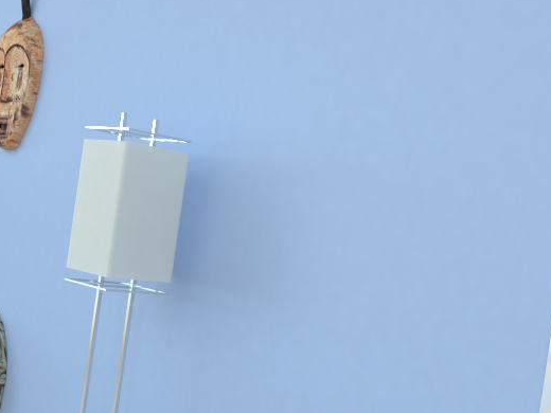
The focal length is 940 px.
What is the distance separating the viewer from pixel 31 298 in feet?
9.01

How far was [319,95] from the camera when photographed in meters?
1.98

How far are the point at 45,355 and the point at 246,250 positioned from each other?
2.89ft

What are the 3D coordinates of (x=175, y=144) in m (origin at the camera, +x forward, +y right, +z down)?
(2.33, -0.25, -0.15)

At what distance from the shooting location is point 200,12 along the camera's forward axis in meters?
2.31

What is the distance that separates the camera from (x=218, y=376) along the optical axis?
2109 millimetres

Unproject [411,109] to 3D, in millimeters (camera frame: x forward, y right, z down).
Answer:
(1804, 258, -184)

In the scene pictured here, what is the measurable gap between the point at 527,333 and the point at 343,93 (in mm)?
636

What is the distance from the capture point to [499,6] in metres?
1.69

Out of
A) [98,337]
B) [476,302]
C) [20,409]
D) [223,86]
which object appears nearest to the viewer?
[476,302]

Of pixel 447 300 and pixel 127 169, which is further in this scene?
pixel 127 169

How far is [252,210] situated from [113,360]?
2.04ft

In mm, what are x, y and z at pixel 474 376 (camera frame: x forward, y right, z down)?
(1633, 344, 295)

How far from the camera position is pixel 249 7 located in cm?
218

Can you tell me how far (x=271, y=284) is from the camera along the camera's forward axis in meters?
2.02

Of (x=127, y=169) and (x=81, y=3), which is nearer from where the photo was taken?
(x=127, y=169)

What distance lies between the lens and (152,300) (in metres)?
2.32

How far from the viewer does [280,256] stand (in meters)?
2.01

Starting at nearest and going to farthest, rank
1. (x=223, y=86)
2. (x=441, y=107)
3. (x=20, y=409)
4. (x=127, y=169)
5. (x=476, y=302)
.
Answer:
(x=476, y=302) → (x=441, y=107) → (x=127, y=169) → (x=223, y=86) → (x=20, y=409)

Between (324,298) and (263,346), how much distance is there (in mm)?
205

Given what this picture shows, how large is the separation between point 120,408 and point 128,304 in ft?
1.12

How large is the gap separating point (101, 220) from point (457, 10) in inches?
34.6

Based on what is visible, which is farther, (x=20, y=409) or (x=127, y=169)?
(x=20, y=409)
